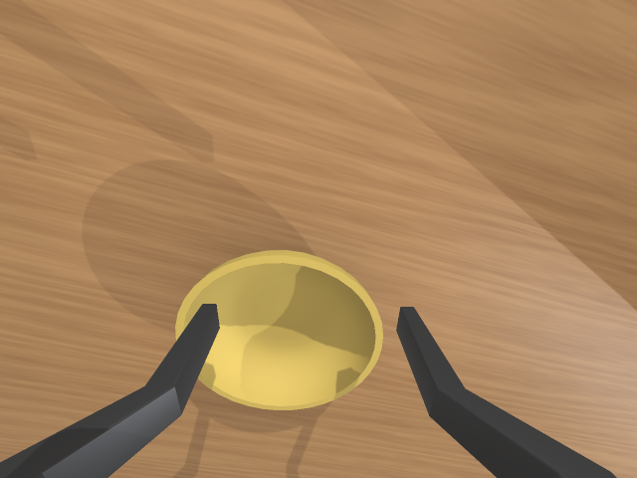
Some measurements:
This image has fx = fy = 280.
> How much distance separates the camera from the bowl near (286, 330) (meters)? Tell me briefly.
The bowl near (286, 330) sits 0.135 m from the camera.
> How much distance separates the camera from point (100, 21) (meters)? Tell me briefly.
Point (100, 21) sits 0.086 m from the camera.
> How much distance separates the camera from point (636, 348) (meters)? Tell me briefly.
Point (636, 348) sits 0.153 m from the camera.
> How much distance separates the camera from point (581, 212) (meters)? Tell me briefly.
Point (581, 212) sits 0.117 m from the camera.
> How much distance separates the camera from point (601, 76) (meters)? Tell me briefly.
Point (601, 76) sits 0.096 m from the camera.
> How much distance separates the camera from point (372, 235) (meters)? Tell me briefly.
Point (372, 235) sits 0.119 m from the camera.
